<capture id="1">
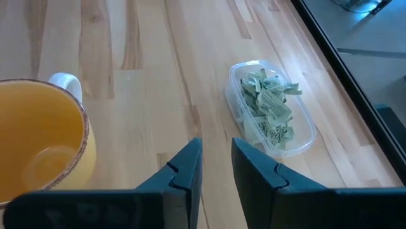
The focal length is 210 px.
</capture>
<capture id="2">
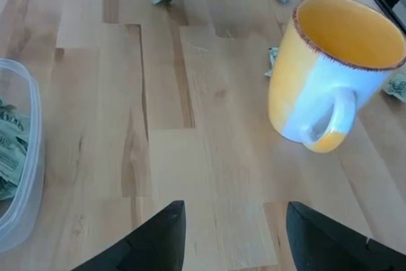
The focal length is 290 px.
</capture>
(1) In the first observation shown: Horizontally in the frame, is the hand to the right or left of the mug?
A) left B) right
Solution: B
